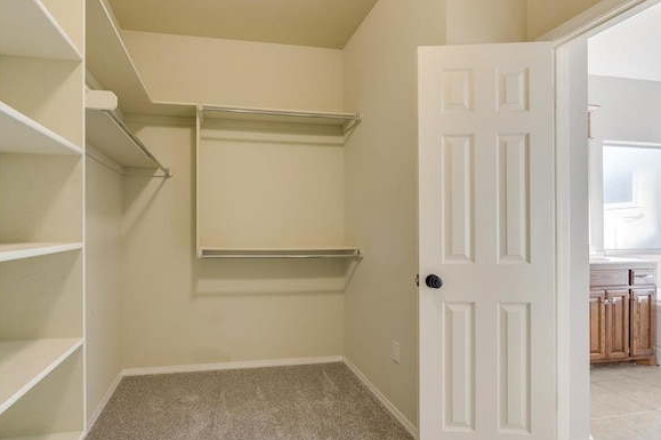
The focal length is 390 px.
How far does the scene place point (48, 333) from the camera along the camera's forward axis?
1.22 meters

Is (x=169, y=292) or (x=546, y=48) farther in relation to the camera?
(x=169, y=292)

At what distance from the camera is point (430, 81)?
1.85m

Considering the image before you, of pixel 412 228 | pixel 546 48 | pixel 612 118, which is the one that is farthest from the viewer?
pixel 612 118

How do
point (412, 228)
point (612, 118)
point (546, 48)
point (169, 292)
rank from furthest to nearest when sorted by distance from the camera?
point (612, 118)
point (169, 292)
point (412, 228)
point (546, 48)

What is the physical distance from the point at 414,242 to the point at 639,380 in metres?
2.47

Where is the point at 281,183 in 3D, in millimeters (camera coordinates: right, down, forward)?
(-418, -310, 3290)

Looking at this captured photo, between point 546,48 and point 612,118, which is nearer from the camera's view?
point 546,48

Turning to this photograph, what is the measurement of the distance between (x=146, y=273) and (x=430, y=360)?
2233 mm

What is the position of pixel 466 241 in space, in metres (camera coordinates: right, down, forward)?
(0.63, 0.10, 1.86)

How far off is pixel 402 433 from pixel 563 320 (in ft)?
3.42

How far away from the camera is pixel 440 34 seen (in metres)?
1.97

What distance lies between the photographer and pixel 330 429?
7.33ft

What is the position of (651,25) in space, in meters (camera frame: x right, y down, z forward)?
(2.32, -1.41, 2.90)

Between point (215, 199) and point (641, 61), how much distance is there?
394 cm

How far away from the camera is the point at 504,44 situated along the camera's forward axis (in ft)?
6.19

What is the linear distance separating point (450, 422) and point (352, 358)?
1.37 meters

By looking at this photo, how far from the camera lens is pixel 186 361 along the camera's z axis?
10.1 ft

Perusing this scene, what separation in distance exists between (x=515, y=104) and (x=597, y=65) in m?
2.66

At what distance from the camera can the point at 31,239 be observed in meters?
1.20

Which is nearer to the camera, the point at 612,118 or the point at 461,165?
the point at 461,165

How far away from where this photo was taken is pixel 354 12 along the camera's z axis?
2812 millimetres

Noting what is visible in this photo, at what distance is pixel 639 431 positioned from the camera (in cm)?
235
